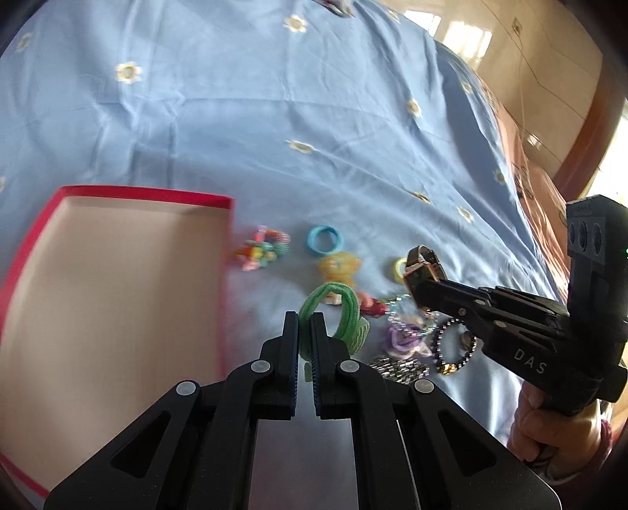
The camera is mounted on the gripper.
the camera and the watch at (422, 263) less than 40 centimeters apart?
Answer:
yes
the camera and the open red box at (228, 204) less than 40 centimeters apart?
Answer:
yes
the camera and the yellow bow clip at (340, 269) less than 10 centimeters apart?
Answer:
no
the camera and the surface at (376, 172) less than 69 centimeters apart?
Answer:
yes
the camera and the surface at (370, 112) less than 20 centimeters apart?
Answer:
no
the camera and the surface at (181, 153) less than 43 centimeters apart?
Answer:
yes
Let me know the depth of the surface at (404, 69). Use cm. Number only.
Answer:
41
